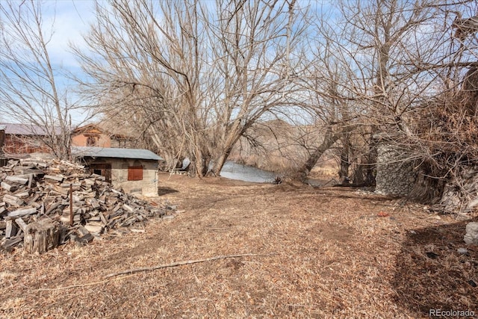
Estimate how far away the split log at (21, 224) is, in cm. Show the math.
Endpoints: (15, 218), (25, 231)
Actual size ~ 30.0 cm
Size in pixels = sqrt((25 - 15)**2 + (231 - 218)**2) = 16 px
Focal length ~ 240 px
Distance = focal length * actual size / size in pixels = 240 * 30.0 / 16 = 450.0 cm
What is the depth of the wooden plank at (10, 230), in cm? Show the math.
Endpoints: (10, 220), (8, 238)
Actual size ~ 33.7 cm
Size in pixels = sqrt((10 - 8)**2 + (238 - 220)**2) = 18 px
Distance = focal length * actual size / size in pixels = 240 * 33.7 / 18 = 449.3 cm
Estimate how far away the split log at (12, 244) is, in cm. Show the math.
Endpoints: (0, 249), (22, 236)
Actual size ~ 46.0 cm
Size in pixels = sqrt((22 - 0)**2 + (249 - 236)**2) = 26 px
Distance = focal length * actual size / size in pixels = 240 * 46.0 / 26 = 424.6 cm
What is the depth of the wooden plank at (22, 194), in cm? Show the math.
Endpoints: (14, 195), (28, 191)
Actual size ~ 33.0 cm
Size in pixels = sqrt((28 - 14)**2 + (195 - 191)**2) = 15 px
Distance = focal length * actual size / size in pixels = 240 * 33.0 / 15 = 528.0 cm
